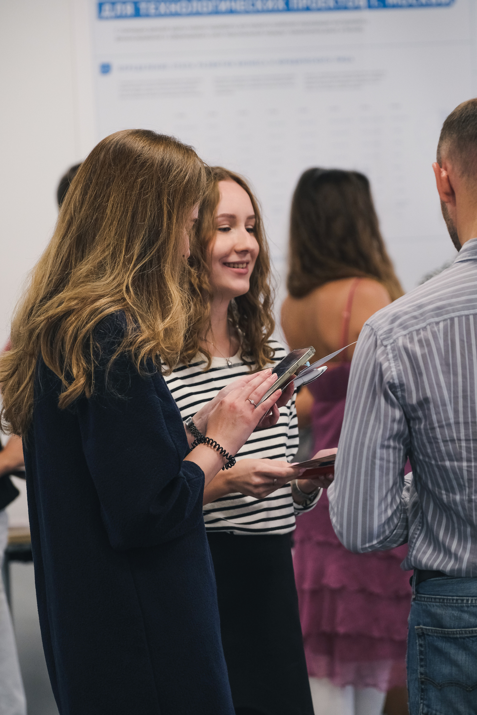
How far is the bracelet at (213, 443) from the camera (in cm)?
735.0
